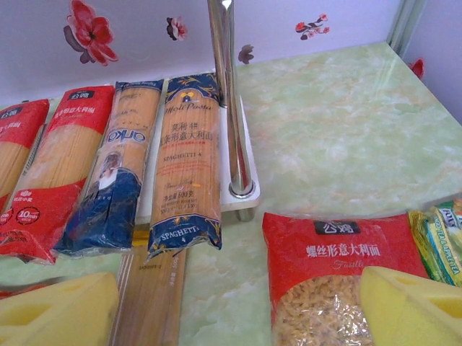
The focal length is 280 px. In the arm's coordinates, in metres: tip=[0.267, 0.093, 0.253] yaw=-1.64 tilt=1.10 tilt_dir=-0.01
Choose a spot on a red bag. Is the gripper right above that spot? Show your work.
Red bag: pixel (332, 266)
Going straight down, the gripper lands: below the image
Offset right in the image ~ 0.073 m
Offset up in the image ~ 0.073 m
Image right, in the arm's axes = (cos(yaw), sin(yaw)) = (cos(-1.64), sin(-1.64)) = (-0.069, -0.998)
Image up, in the arm's axes = (-sin(yaw), cos(yaw)) = (0.998, -0.069)
Move = offset right * image right + offset up * image up = 0.073 * (-0.069, -0.998) + 0.073 * (0.998, -0.069) = (0.068, -0.078) m
New position = tip + move = (0.267, 0.093) + (0.068, -0.078) = (0.335, 0.015) m
Length of the move = sqrt(0.068**2 + (-0.078)**2) = 0.103 m
Lined up (within 0.02 m)? 0.103 >= 0.02, so no
